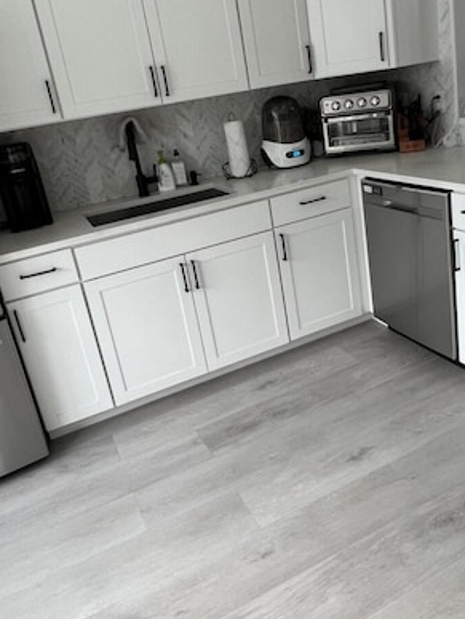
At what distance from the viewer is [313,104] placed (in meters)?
3.22

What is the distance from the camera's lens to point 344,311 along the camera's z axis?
298 centimetres

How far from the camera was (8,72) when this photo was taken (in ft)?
7.75

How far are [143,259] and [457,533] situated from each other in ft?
5.34

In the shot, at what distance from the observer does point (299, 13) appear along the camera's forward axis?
2.75m

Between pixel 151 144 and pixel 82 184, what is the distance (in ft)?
1.45

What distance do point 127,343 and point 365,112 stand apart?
177cm

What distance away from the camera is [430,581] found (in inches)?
65.0

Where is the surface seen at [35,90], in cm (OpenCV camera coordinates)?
(-89, -102, 242)

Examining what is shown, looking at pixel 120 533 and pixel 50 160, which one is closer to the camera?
pixel 120 533

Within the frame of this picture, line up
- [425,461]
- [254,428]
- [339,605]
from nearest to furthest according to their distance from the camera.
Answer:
[339,605] → [425,461] → [254,428]

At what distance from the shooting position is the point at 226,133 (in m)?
2.91

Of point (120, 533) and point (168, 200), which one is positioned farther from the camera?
point (168, 200)

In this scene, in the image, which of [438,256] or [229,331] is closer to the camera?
[438,256]

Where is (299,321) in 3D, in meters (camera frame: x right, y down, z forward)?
(0.37, 0.04, 2.88)

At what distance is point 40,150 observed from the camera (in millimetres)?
2808

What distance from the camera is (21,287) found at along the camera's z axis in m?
2.31

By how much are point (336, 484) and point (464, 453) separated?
509 mm

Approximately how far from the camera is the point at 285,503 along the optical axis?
6.69 ft

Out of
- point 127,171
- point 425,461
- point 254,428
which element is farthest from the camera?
point 127,171

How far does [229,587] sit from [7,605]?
733 millimetres

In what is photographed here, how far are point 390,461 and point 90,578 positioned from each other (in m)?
1.13

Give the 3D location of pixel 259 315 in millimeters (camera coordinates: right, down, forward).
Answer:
(153, 7, 2779)
